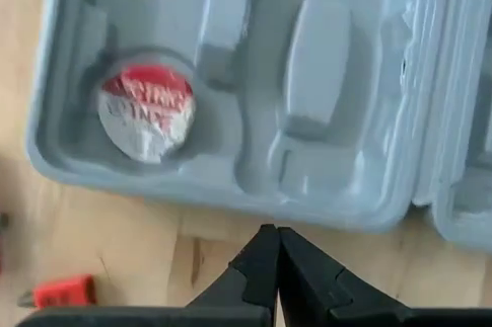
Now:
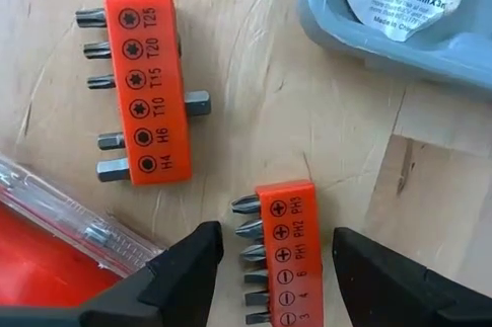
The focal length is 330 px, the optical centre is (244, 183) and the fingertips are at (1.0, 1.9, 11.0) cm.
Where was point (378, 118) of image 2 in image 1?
[164, 223]
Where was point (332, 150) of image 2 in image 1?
[125, 250]
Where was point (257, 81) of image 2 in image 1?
[53, 201]
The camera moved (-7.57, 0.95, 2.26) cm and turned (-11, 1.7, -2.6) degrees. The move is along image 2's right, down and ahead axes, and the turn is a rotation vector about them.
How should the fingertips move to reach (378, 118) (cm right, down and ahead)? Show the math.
Match in image 1: (164, 223)
Lens distortion: small
Without the rotation = (164, 223) rotated by (11, -1.7, 2.6) degrees = (154, 156)
Parallax in x = 154 - 378 = -224 px
Pixels from centre = 154 - 244 = -90 px
Depth = (focal length * move right - pixels from centre * move ahead) / parallax = (330 * (-7.57) - (-90) * 2.26) / (-224) = (-2498.1 - (-203.4)) / (-224) = -2294.7 / (-224) = 10.2 cm
Right of the camera = (x - centre x) * depth / focal length = (378 - 244) * 10.2 / 330 = 4.1 cm
Down from the camera = (y - centre y) * depth / focal length = (118 - 183) * 10.2 / 330 = -2.0 cm
Offset = (right, down, depth) - fingertips = (4.1, -2.0, 10.2) - (1.0, 1.9, 11.0) = (3.1, -3.9, -0.8) cm
Is that point where the fingertips would close? no
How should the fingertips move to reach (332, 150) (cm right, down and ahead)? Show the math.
Match in image 1: (125, 250)
Lens distortion: small
Without the rotation = (125, 250) rotated by (11, -1.7, 2.6) degrees = (115, 181)
Parallax in x = 115 - 332 = -217 px
Pixels from centre = 115 - 244 = -129 px
Depth = (focal length * move right - pixels from centre * move ahead) / parallax = (330 * (-7.57) - (-129) * 2.26) / (-217) = (-2498.1 - (-291.54)) / (-217) = -2206.56 / (-217) = 10.2 cm
Right of the camera = (x - centre x) * depth / focal length = (332 - 244) * 10.2 / 330 = 2.7 cm
Down from the camera = (y - centre y) * depth / focal length = (150 - 183) * 10.2 / 330 = -1.0 cm
Offset = (right, down, depth) - fingertips = (2.7, -1.0, 10.2) - (1.0, 1.9, 11.0) = (1.7, -2.9, -0.8) cm
Is that point where the fingertips would close? no
